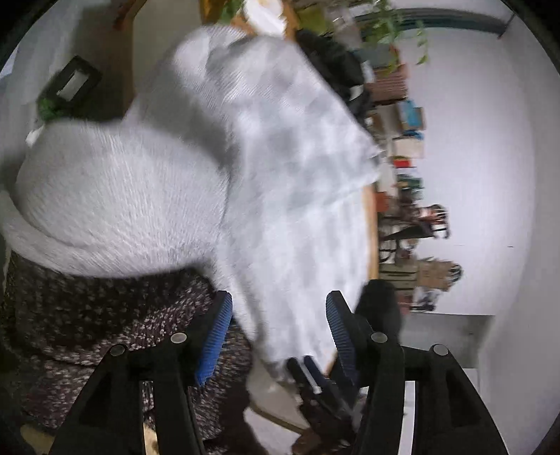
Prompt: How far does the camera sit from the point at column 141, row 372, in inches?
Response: Roughly 2.2 inches

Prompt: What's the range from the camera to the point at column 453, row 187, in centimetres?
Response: Roughly 198.9 centimetres

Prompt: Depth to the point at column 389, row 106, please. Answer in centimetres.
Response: Roughly 178.2 centimetres

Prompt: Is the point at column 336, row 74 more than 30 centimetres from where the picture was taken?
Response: Yes

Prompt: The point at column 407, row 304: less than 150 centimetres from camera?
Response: No

